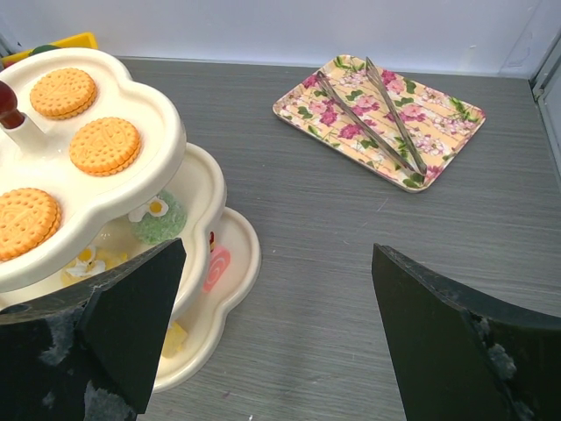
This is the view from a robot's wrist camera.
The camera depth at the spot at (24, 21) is 77.0 cm.
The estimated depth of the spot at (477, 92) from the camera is 59.5 cm.
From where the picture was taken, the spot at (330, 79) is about 64.2 cm away.
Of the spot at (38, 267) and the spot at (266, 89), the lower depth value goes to the spot at (38, 267).
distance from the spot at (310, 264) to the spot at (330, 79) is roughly 37.9 cm
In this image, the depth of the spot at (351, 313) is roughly 39.9 cm.
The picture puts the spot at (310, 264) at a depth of 43.8 cm.
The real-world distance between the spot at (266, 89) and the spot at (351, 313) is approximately 44.0 cm.
